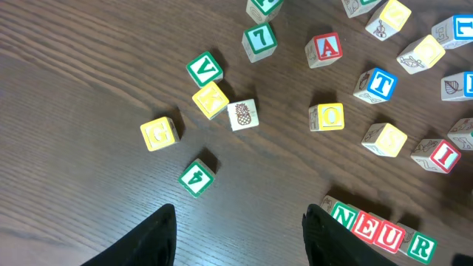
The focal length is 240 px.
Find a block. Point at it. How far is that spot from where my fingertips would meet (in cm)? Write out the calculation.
Where the fingertips would meet: at (235, 218), depth ≈ 9.5 cm
Block: at (158, 129), depth ≈ 25.8 cm
Forward = object depth − fingertip depth = 25.8 − 9.5 = 16.3 cm
Right of the fingertips ≈ -8.5 cm
Down from the fingertips ≈ -3.8 cm
Distance = √(forward² + right² + down²) = √(16.3² + (-8.5)² + (-3.8)²) = 18.8 cm
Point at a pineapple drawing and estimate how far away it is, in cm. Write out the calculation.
Location: (242, 110)
Edges: (241, 104), (245, 124)
Size in the image = √((245 − 241)² + (124 − 104)²) = 20 px
True size ≈ 2.3 cm
Distance = focal length × true size / size in the image = 240 × 2.3 / 20 = 27.6 cm
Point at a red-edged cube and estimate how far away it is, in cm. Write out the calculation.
Location: (324, 52)
Edges: (306, 54), (341, 45)
Size in the image = √((341 − 306)² + (54 − 45)²) = 36 px
True size ≈ 4.0 cm
Distance = focal length × true size / size in the image = 240 × 4.0 / 36 = 26.7 cm
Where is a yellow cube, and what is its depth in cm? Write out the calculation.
Location: (211, 100)
Edges: (201, 88), (220, 111)
Size in the image = √((220 − 201)² + (111 − 88)²) = 30 px
True size ≈ 3.2 cm
Distance = focal length × true size / size in the image = 240 × 3.2 / 30 = 25.6 cm
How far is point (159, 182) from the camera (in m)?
0.287
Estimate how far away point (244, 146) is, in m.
0.294
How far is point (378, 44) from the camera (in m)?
0.307
